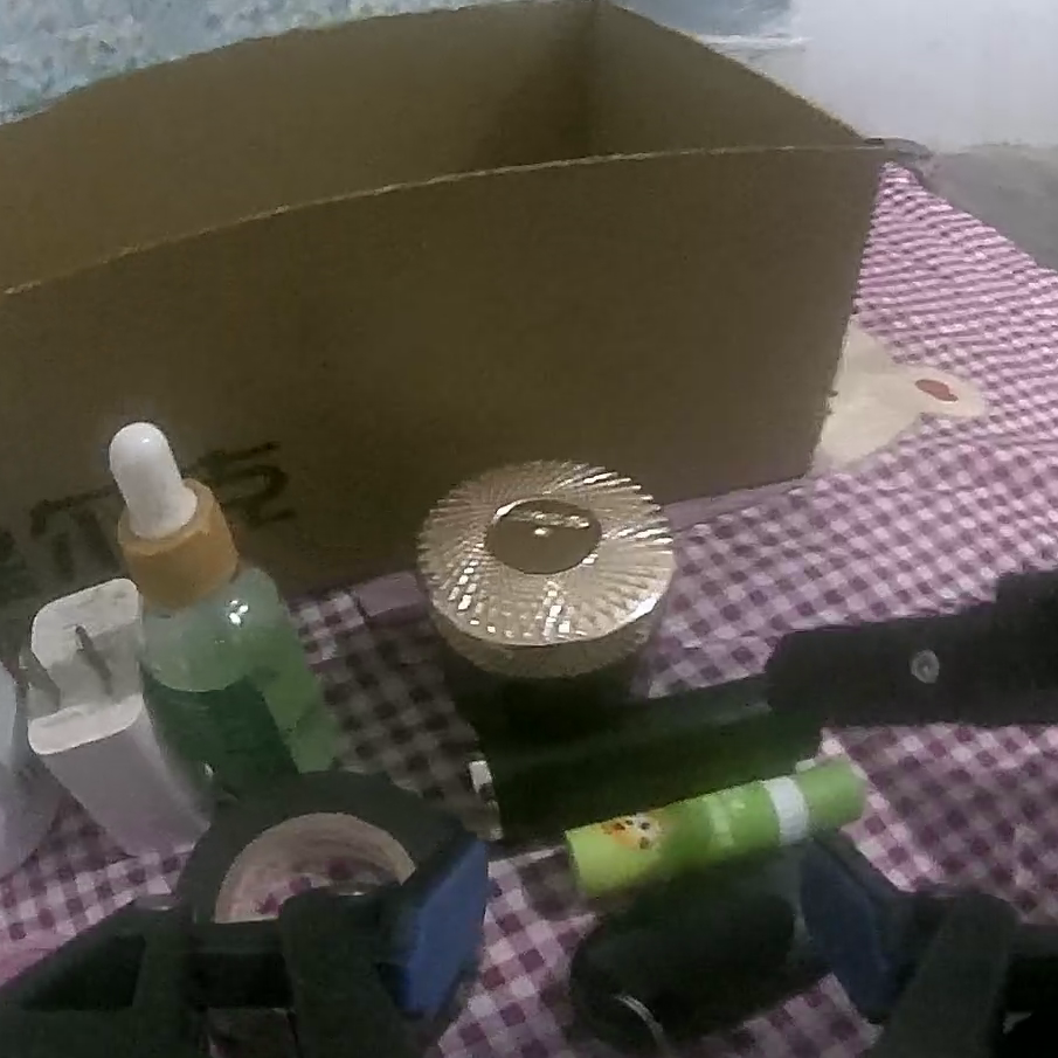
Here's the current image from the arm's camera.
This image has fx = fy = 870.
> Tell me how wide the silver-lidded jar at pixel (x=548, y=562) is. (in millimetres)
54
